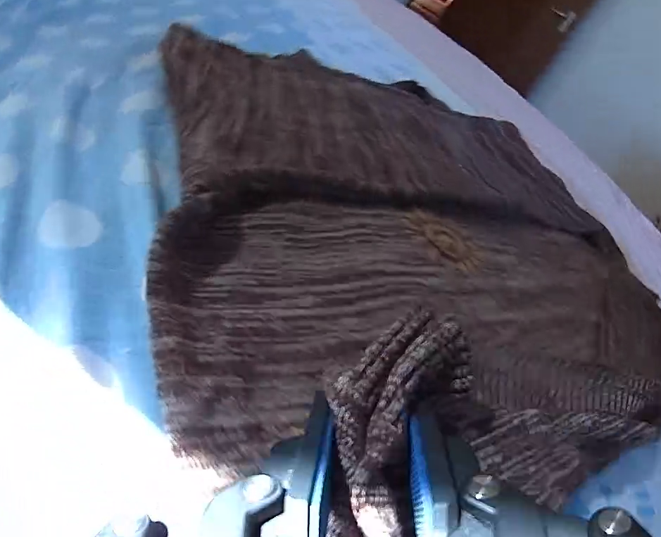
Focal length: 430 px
Length of the straight line joining pixel [291, 193] and pixel [155, 274] (centimeters)? Just the number. 9.3
What depth would a depth sensor at the camera report for pixel [158, 114] (centimeters)? Just the number. 24.0
Pixel [502, 15] or pixel [155, 274]: which one is nearer the camera? pixel [155, 274]
Please compute the straight-line distance between pixel [381, 44] and pixel [158, 114]. Report lengths in centimeters. Just the number. 43.3
Camera distance of pixel [473, 511] (centimeters)? Just the number. 6.9
